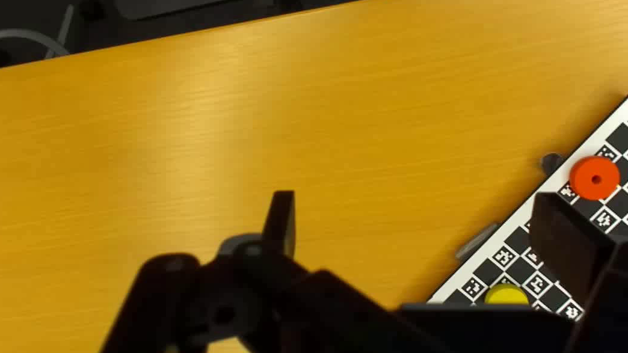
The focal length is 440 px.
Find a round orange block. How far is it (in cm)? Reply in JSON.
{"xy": [595, 175], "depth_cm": 37.0}
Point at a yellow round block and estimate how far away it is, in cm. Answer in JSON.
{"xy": [504, 294], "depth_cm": 39.1}
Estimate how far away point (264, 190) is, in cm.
44.5
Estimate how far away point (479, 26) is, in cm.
39.6
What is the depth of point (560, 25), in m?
0.385
